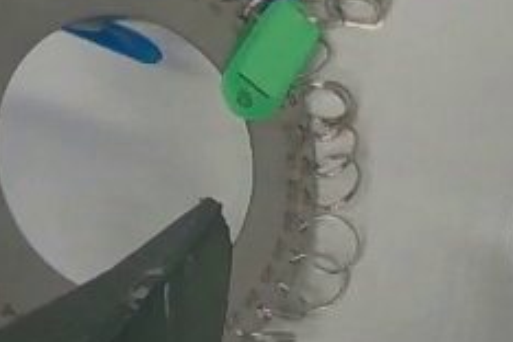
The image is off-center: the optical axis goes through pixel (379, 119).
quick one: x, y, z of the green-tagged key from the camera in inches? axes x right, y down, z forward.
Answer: (-1.4, -0.8, 10.9)
